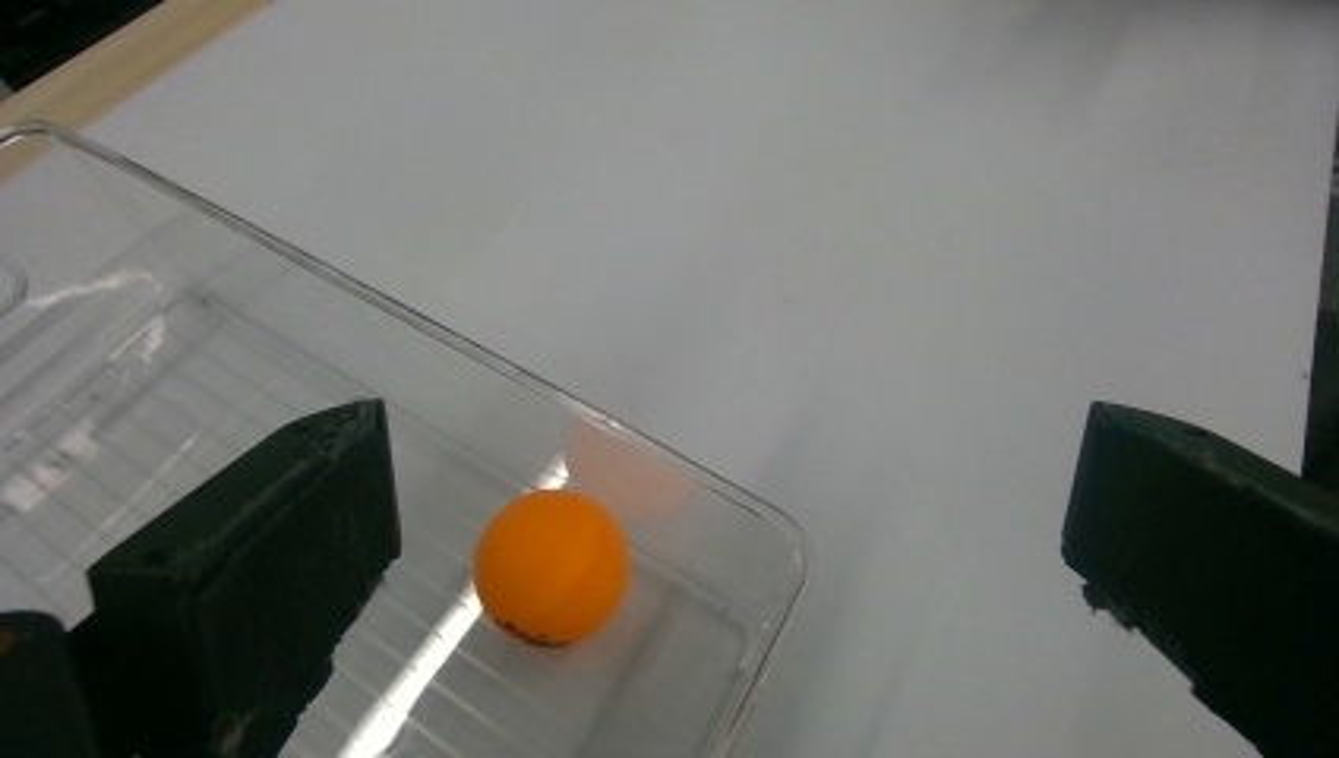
Would a 20 millimeters slot accommodate the small orange ball widthwise? Yes or no?
No
Estimate how far from the lens the small orange ball is. In mm, please. Tell me briefly.
Its depth is about 169 millimeters.
